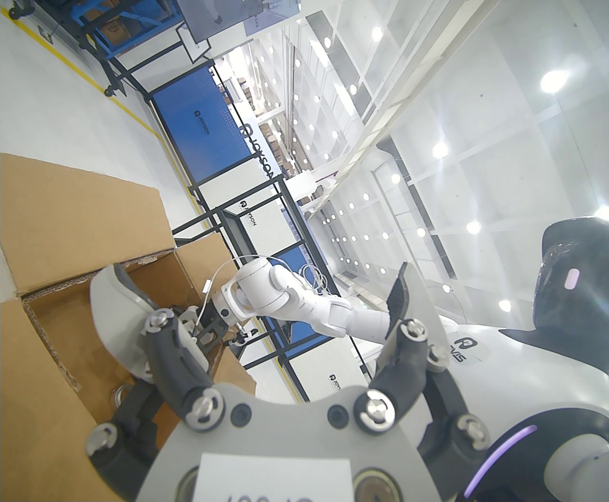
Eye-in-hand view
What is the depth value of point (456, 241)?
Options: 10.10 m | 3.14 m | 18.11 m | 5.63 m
5.63 m

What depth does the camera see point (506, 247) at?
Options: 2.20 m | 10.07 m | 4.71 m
4.71 m

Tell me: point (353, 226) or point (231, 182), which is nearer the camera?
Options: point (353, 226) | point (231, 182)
point (231, 182)

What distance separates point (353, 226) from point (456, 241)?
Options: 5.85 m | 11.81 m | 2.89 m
2.89 m

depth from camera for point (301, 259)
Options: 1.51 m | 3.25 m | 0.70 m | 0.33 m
3.25 m

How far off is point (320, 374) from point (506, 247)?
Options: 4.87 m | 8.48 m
4.87 m

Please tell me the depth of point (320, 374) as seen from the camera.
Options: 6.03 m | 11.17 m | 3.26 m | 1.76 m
3.26 m

